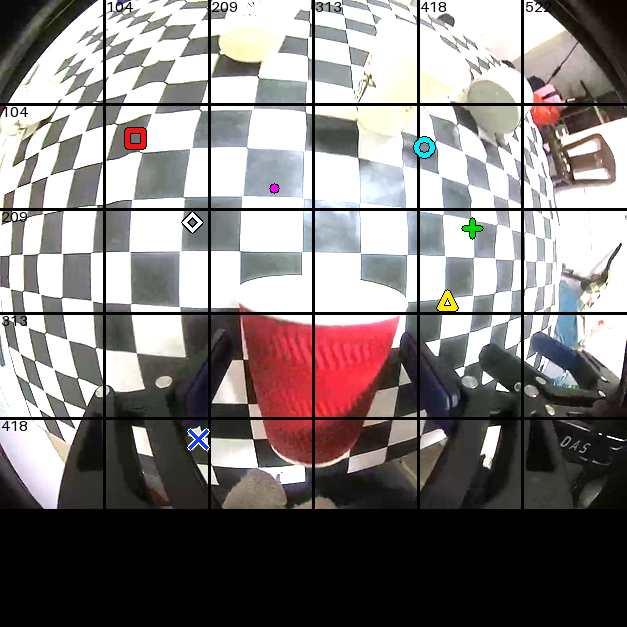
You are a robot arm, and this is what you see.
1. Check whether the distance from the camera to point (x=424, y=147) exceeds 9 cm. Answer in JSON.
{"estimate": true}
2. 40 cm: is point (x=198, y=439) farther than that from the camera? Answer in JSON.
{"estimate": false}
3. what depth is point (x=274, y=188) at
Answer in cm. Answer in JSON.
{"estimate_cm": 17.7}
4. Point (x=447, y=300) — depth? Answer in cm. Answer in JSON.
{"estimate_cm": 21.3}
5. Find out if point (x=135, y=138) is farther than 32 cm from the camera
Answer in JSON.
{"estimate": false}
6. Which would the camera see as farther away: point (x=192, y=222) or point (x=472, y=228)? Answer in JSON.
{"estimate": "point (x=472, y=228)"}
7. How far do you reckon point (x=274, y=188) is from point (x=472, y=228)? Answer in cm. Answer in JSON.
{"estimate_cm": 21.0}
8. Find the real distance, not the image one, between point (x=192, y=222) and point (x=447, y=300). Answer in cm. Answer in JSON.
{"estimate_cm": 24.0}
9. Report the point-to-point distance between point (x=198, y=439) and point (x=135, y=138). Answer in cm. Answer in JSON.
{"estimate_cm": 28.3}
